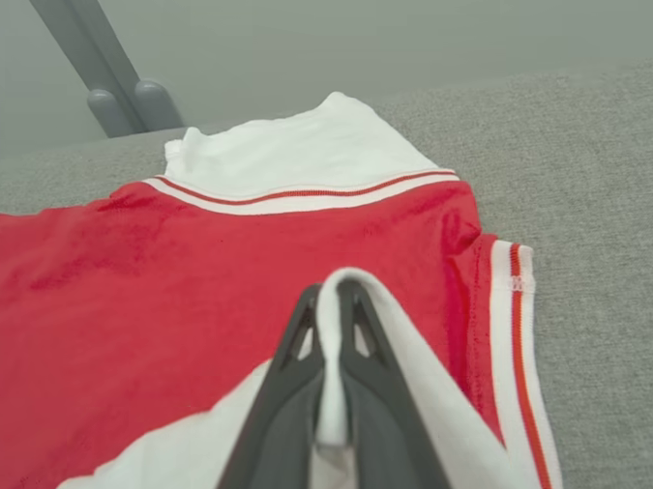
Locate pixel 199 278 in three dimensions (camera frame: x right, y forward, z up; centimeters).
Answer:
(-5.7, 21.4, -1.6)

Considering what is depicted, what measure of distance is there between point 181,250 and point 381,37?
0.417m

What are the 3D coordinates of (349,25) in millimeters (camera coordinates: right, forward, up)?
(25, 533, 242)

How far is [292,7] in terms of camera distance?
51.8 centimetres

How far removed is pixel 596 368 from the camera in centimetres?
17.2

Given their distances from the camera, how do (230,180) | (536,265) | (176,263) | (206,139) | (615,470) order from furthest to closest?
(206,139) > (230,180) > (176,263) > (536,265) > (615,470)

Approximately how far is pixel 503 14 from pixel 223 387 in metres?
0.512

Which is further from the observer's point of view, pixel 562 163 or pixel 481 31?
pixel 481 31

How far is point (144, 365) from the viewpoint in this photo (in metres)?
0.191

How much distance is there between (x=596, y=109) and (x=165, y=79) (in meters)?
0.492

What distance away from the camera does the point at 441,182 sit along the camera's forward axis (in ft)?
0.730

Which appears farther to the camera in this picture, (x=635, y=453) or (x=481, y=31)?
(x=481, y=31)

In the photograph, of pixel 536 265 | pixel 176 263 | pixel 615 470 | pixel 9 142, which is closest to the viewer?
pixel 615 470

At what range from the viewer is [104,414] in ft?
0.586

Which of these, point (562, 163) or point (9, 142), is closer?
point (562, 163)

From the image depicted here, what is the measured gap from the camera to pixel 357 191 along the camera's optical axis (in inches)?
9.22

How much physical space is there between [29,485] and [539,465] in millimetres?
176

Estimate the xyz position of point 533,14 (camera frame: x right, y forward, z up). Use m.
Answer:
(0.223, 0.524, 0.248)

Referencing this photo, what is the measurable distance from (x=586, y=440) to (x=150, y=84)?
0.592 m

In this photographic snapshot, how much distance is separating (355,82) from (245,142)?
0.339 meters

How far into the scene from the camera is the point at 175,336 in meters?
0.198

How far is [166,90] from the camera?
0.600 meters

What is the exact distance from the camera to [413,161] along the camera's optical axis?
0.807 feet
